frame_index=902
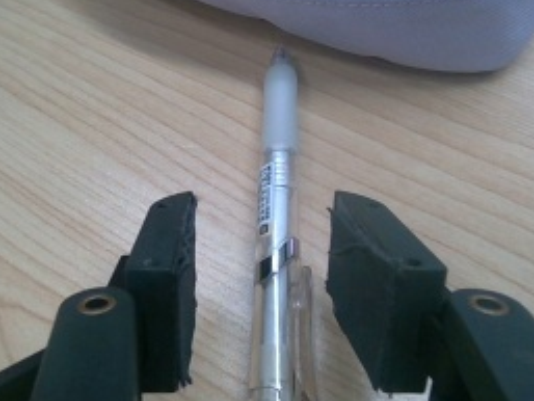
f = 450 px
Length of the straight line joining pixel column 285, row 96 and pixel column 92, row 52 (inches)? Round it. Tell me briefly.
About 3 inches, straight-line.
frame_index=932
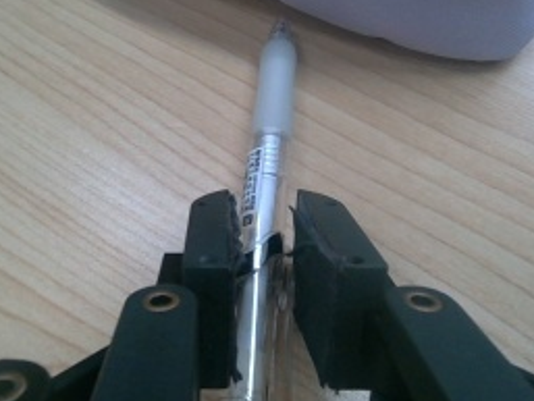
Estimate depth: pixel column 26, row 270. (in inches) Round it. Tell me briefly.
Roughly 4 inches from the viewpoint.
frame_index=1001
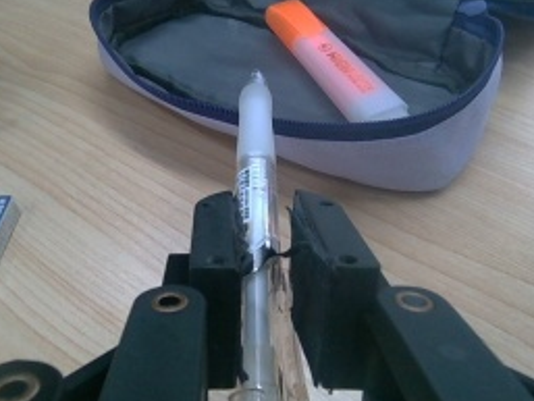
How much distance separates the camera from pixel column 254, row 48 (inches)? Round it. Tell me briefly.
Estimated at 11 inches.
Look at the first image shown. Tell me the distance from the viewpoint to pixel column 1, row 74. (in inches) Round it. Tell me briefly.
About 7 inches.
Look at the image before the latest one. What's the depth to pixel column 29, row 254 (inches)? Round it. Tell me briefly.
Its depth is about 4 inches.
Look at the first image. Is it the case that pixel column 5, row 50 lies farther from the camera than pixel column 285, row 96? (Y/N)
Y.
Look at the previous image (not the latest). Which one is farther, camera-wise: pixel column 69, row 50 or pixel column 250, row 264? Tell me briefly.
My answer is pixel column 69, row 50.
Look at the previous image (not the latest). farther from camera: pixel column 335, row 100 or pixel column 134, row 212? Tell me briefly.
The more distant is pixel column 335, row 100.
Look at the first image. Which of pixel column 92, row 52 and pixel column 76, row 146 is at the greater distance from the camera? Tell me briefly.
It's pixel column 92, row 52.
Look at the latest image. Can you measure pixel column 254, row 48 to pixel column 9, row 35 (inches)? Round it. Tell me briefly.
About 8 inches.
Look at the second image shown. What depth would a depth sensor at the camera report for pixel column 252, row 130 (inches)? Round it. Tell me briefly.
Roughly 5 inches.
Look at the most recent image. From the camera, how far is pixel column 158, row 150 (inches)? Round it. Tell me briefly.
Depth: 9 inches.
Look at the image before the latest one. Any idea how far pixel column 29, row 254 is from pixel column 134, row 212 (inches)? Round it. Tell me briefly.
They're about 1 inch apart.
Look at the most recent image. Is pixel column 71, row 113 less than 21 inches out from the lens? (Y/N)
Y.
